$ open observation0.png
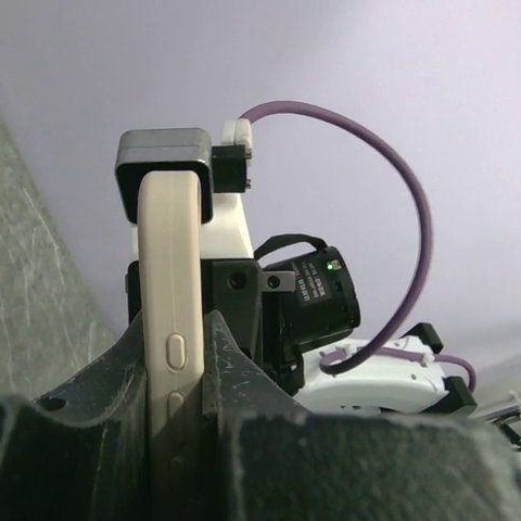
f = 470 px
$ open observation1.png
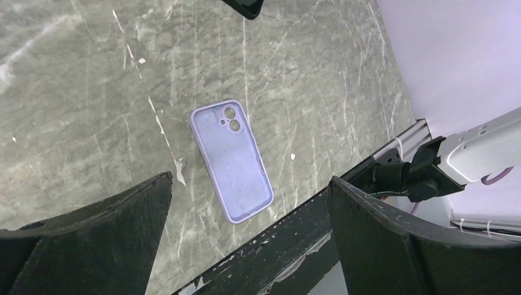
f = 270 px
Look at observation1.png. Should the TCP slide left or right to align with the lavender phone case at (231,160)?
left
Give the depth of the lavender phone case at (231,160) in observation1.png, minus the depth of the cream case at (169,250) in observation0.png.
10.2in
